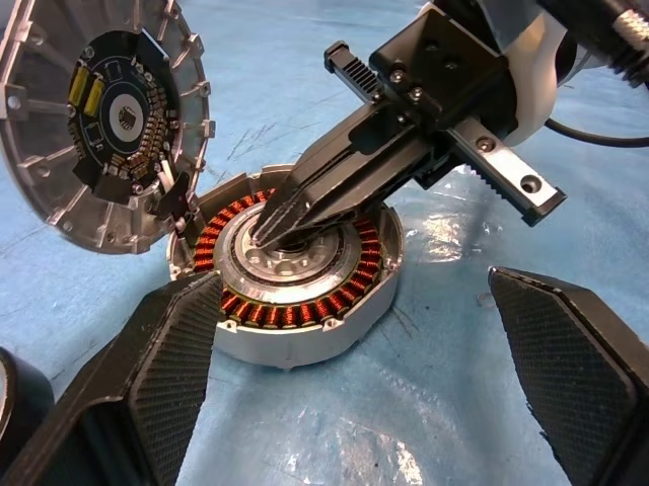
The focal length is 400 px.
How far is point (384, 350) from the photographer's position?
165 millimetres

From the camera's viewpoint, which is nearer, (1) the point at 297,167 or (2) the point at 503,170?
(2) the point at 503,170

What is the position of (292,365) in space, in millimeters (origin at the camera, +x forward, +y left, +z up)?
(148, 12, -45)

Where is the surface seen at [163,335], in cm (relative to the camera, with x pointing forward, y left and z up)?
(6.9, 2.8, -1.6)

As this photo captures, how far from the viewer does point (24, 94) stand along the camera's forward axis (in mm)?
98

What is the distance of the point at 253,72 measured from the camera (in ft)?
1.189

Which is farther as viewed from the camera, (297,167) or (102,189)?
(297,167)

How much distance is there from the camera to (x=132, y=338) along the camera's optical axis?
2.65 inches

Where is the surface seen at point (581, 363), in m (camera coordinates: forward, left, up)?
(0.069, -0.045, -0.021)

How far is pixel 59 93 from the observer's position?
10.9 centimetres

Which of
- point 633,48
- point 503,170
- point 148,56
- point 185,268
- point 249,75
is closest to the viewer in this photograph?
point 633,48

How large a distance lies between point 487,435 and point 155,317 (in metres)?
0.126

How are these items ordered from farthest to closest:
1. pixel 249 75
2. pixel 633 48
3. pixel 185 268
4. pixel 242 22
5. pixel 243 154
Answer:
pixel 242 22, pixel 249 75, pixel 243 154, pixel 185 268, pixel 633 48

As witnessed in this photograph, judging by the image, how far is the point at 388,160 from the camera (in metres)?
0.144

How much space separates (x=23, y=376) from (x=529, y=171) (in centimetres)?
16.9

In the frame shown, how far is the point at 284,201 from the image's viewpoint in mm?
155

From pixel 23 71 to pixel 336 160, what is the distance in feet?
0.306

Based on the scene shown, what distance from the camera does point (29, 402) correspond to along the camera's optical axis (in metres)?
0.120

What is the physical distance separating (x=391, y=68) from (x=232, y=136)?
174 millimetres

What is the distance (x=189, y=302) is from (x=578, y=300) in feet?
0.248

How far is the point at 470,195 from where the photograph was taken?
0.241 metres

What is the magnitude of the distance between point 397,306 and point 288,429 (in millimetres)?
71
